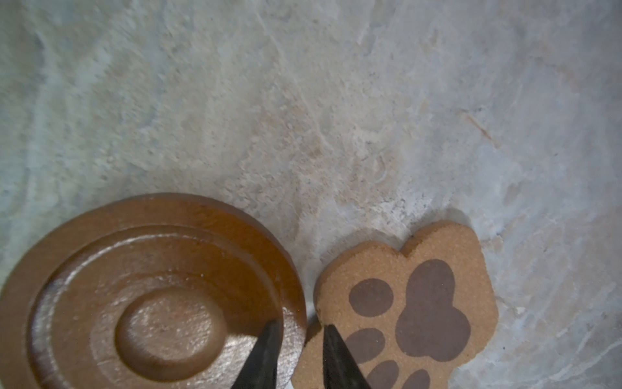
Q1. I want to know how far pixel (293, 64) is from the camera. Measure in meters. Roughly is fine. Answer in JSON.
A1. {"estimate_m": 0.09}

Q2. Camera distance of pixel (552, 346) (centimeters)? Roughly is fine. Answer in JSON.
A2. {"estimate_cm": 17}

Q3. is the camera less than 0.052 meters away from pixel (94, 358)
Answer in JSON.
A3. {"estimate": false}

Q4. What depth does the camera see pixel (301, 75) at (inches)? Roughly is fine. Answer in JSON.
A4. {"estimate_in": 3}

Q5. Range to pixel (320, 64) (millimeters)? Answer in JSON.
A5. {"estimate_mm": 90}

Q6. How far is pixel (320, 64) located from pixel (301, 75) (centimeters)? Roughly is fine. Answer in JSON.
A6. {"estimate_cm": 1}

